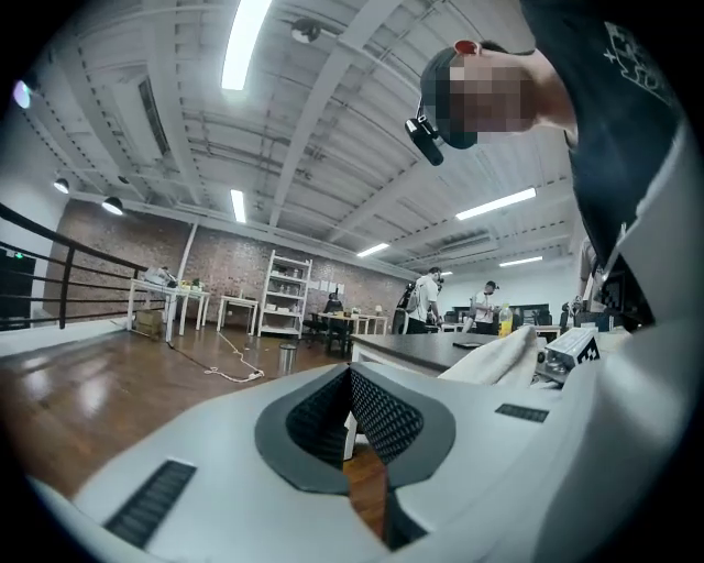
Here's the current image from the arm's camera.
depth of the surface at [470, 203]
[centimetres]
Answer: About 273.8 centimetres.
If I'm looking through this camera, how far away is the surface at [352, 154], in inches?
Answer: I'd estimate 84.2 inches.
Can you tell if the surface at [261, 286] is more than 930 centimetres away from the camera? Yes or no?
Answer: no
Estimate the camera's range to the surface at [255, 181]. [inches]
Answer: Approximately 110.7 inches.
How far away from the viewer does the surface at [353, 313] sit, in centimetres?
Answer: Around 303.6 centimetres.
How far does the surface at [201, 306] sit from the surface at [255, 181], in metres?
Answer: Estimated: 2.809 metres.
